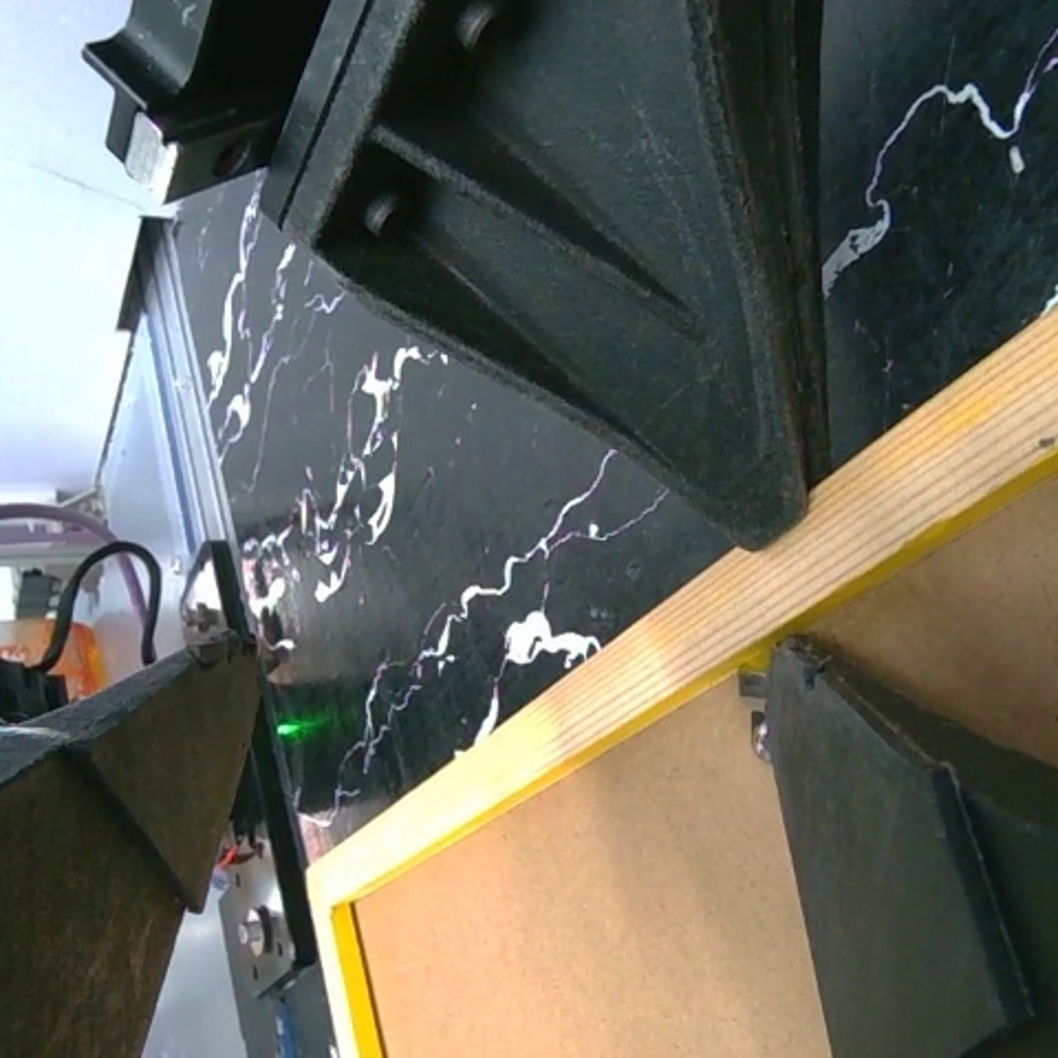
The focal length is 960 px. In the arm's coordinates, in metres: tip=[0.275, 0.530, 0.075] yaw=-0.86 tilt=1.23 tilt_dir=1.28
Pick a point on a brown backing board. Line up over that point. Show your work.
Brown backing board: at (594, 935)
Going straight down, the gripper lands at: (660, 643)
Error right in the image ≈ -0.034 m
Error up in the image ≈ -0.063 m
Image right, in the arm's axes = (cos(yaw), sin(yaw)) = (cos(-0.86), sin(-0.86)) = (0.652, -0.758)
Image up, in the arm's axes = (-sin(yaw), cos(yaw)) = (0.758, 0.652)
Move = error right * image right + error up * image up = -0.034 * (0.652, -0.758) + (-0.063) * (0.758, 0.652) = (-0.070, -0.015) m
New position = tip + move = (0.275, 0.530) + (-0.070, -0.015) = (0.205, 0.515) m
Distance to move = sqrt((-0.070)^2 + (-0.015)^2) = 0.072 m
Lined up before the move (within 0.02 m)? 0.072 >= 0.02, so no
